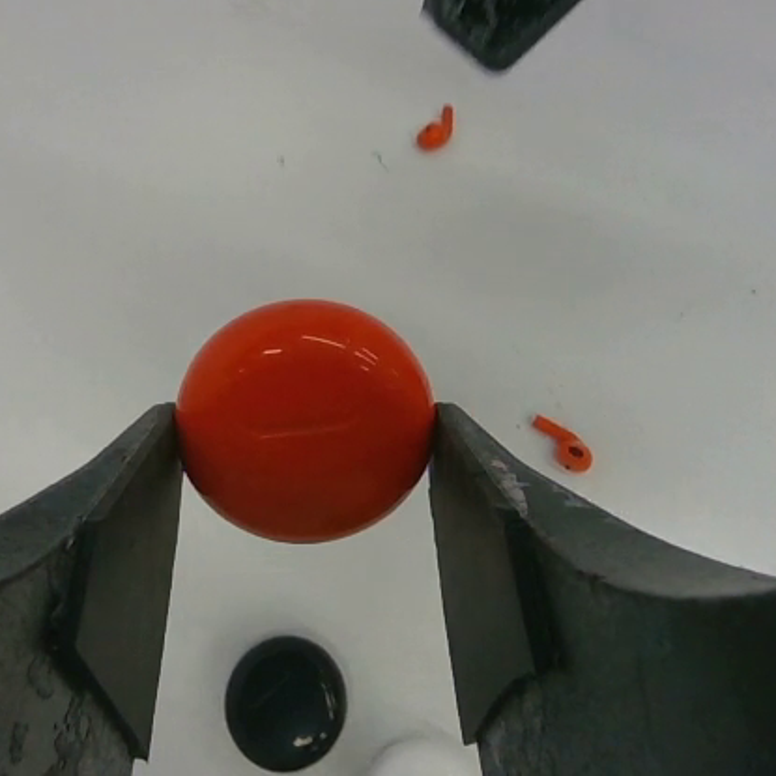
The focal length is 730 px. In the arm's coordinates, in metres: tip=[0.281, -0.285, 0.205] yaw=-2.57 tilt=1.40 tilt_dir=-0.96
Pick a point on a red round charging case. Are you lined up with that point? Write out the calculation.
Red round charging case: pixel (303, 419)
Spot straight below the gripper: (306, 419)
Offset right in the image ≈ 0.005 m
Offset up in the image ≈ -0.008 m
Image right, in the arm's axes = (cos(yaw), sin(yaw)) = (cos(-2.57), sin(-2.57)) = (-0.841, -0.541)
Image up, in the arm's axes = (-sin(yaw), cos(yaw)) = (0.541, -0.841)
Move = offset right × image right + offset up × image up = 0.005 × (-0.841, -0.541) + (-0.008) × (0.541, -0.841) = (-0.009, 0.004) m
Target = tip + move = (0.281, -0.285) + (-0.009, 0.004) = (0.272, -0.281) m
Distance to move = √((-0.009)² + 0.004²) = 0.010 m
Lined up (within 0.02 m)? 0.010 < 0.02, so yes
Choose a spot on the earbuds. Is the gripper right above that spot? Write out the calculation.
Earbuds: pixel (436, 129)
Spot straight below the gripper: (306, 419)
Offset right in the image ≈ 0.034 m
Offset up in the image ≈ 0.239 m
Image right, in the arm's axes = (cos(yaw), sin(yaw)) = (cos(-2.57), sin(-2.57)) = (-0.841, -0.541)
Image up, in the arm's axes = (-sin(yaw), cos(yaw)) = (0.541, -0.841)
Move = offset right × image right + offset up × image up = 0.034 × (-0.841, -0.541) + 0.239 × (0.541, -0.841) = (0.101, -0.219) m
Target = tip + move = (0.281, -0.285) + (0.101, -0.219) = (0.382, -0.504) m
Distance to move = √(0.101² + (-0.219)²) = 0.241 m
Lined up (within 0.02 m)? 0.241 ≥ 0.02, so no
